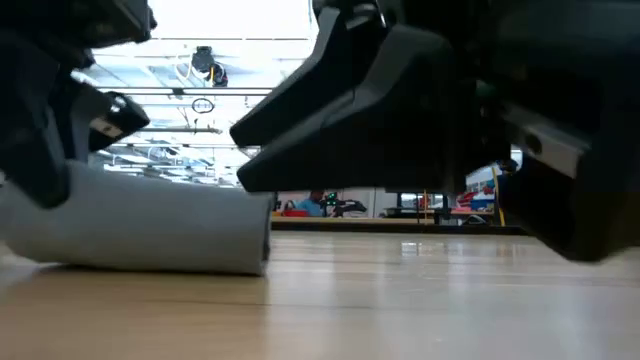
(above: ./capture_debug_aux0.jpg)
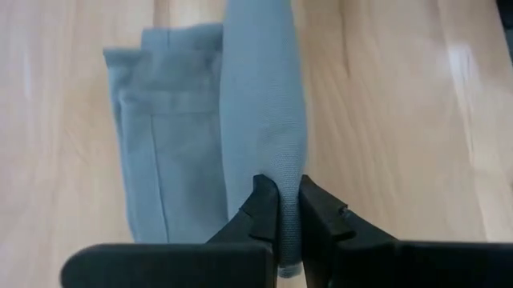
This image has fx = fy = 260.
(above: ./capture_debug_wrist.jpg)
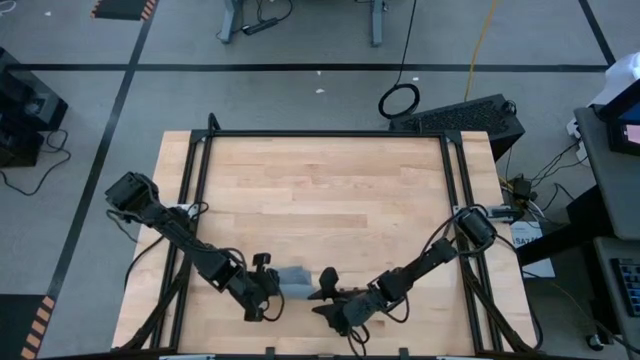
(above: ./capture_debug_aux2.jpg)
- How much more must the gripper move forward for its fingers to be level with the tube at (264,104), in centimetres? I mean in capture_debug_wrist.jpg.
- 1.0 cm
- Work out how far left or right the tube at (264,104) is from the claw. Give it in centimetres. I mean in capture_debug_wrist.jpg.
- left by 0.8 cm
